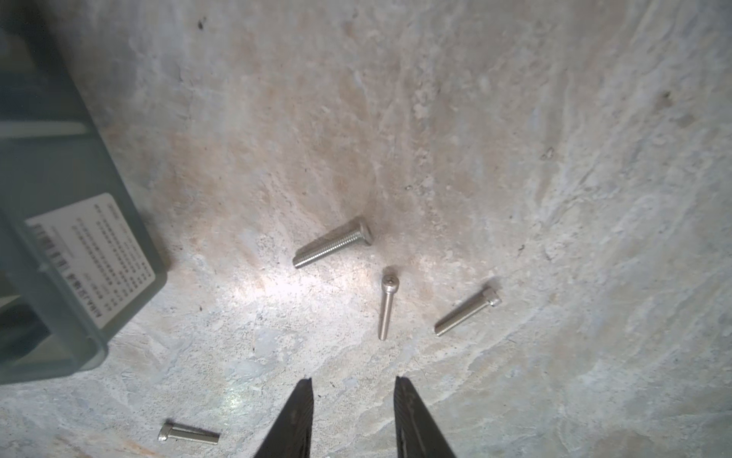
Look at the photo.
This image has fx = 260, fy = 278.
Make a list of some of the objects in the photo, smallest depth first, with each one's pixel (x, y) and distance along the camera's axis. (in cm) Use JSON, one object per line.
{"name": "silver metal screw", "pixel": [362, 232], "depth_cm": 10.4}
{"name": "silver metal screw", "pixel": [390, 284], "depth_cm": 11.7}
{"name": "silver metal screw", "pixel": [487, 296], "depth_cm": 12.2}
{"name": "silver metal screw", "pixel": [169, 429], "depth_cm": 16.2}

